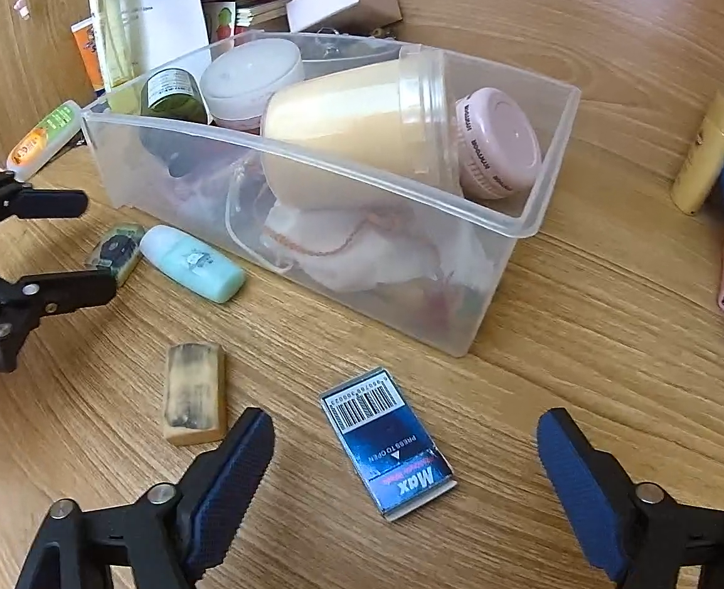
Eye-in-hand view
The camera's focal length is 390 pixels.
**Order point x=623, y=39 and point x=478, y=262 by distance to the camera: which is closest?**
point x=478, y=262

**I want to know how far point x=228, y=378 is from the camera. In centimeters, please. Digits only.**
14.4

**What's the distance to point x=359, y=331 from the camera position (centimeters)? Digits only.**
15.8

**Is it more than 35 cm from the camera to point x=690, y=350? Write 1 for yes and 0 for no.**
0

